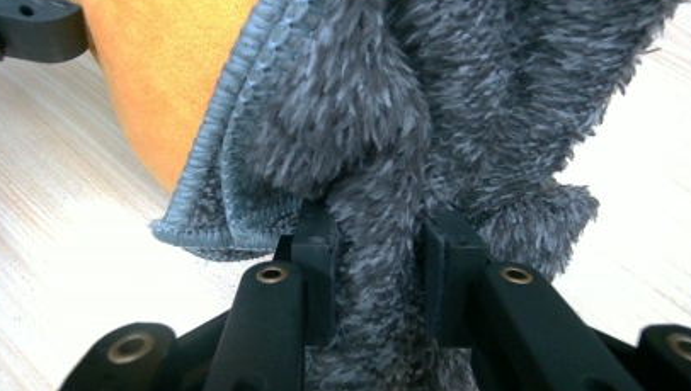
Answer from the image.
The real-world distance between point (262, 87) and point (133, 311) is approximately 14.6 centimetres.
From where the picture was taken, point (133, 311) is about 16.8 centimetres away.
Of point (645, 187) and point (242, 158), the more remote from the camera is point (645, 187).
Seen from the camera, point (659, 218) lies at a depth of 17.7 centimetres.
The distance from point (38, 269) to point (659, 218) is 29.6 centimetres.
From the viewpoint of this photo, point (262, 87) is 7.3 centimetres away.
